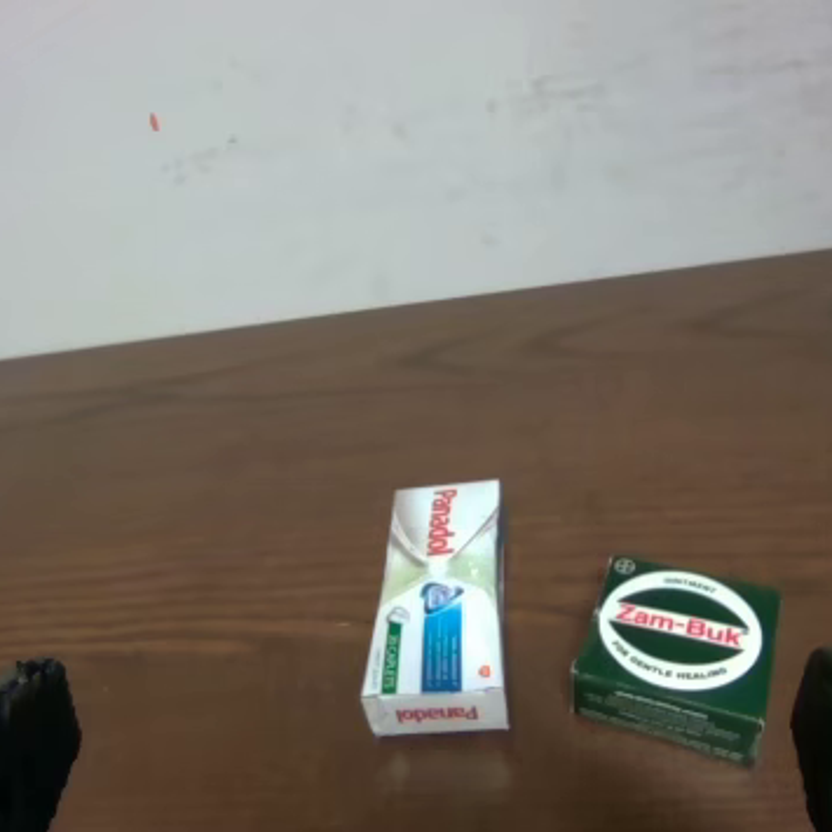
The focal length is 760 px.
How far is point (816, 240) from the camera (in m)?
0.582
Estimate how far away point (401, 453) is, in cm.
43.8
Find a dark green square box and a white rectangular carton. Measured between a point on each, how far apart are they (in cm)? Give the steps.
Dark green square box: at (673, 664), depth ~ 26.0 cm
White rectangular carton: at (434, 678), depth ~ 26.8 cm
Offset in the image plane ~ 8.2 cm
Depth offset = 26.8 - 26.0 = 0.8 cm
Distance = sqrt(offset in the image plane**2 + depth offset**2) = sqrt(8.2**2 + 0.8**2) = 8.2 cm
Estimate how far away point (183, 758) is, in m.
0.286
